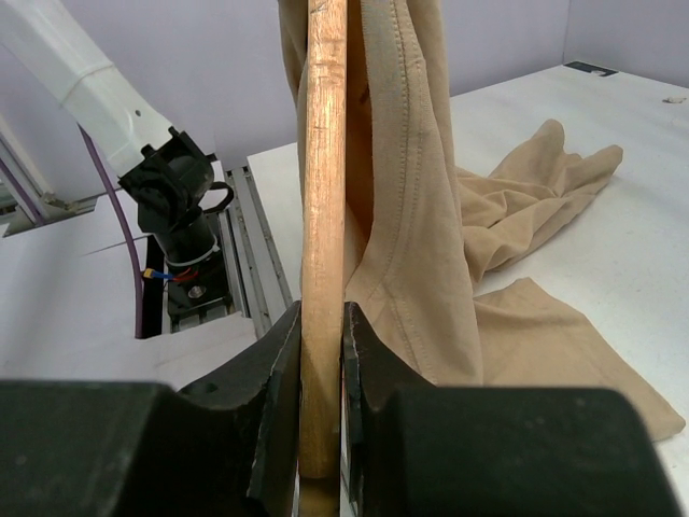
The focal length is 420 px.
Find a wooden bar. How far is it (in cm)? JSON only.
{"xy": [324, 194], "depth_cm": 11.6}
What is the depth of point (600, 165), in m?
0.498
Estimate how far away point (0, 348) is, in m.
0.470
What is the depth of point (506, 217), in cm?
45.4
